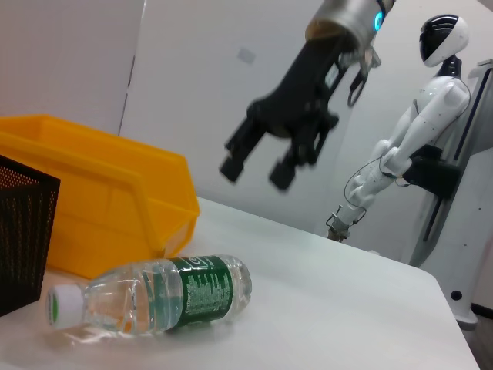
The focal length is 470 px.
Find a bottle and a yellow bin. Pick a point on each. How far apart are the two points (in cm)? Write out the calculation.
Bottle: pixel (162, 294), depth ≈ 37.6 cm
Yellow bin: pixel (127, 208), depth ≈ 42.5 cm
Difference in the image plane ≈ 7.8 cm
Depth difference = 42.5 − 37.6 = 4.9 cm
Straight-line distance = √(difference in the image plane² + depth difference²) = √(7.8² + 4.9²) = 9.2 cm
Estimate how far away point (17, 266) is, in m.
0.366
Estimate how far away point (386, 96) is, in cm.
237.2
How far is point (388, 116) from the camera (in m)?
2.383
